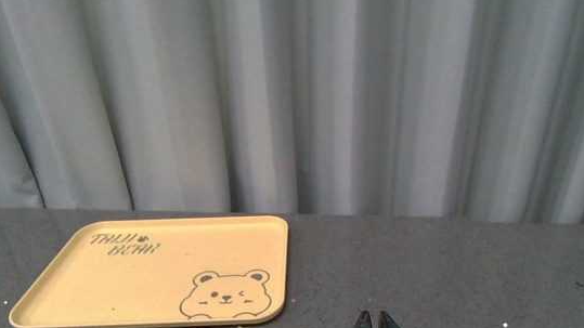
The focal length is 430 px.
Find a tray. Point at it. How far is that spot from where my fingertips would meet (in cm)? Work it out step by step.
Where the fingertips would meet: pixel (360, 322), depth ≈ 10.0 cm
Tray: pixel (207, 270), depth ≈ 57.0 cm
Forward = object depth - fingertip depth = 57.0 - 10.0 = 47.0 cm
Right of the fingertips ≈ -16.5 cm
Down from the fingertips ≈ 3.6 cm
Total distance = √(forward² + right² + down²) = √(47.0² + (-16.5)² + 3.6²) = 49.9 cm
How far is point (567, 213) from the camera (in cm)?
68.1
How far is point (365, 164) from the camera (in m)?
0.685
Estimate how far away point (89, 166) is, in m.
0.669
